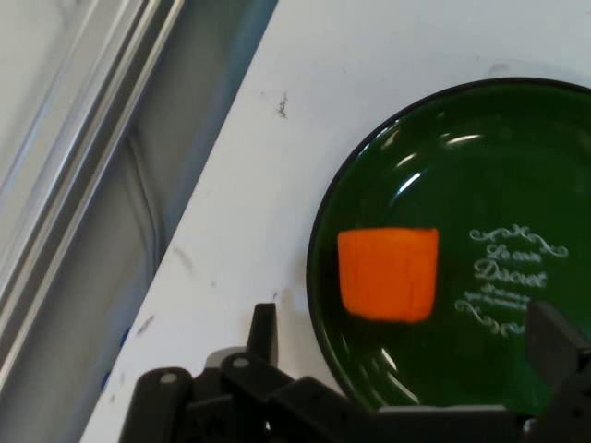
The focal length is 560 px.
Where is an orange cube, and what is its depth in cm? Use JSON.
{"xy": [387, 273], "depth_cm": 30.2}
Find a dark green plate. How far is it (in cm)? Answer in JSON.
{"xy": [500, 157], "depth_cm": 34.8}
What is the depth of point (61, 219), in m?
0.486
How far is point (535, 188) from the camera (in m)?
0.341
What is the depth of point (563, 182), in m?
0.336
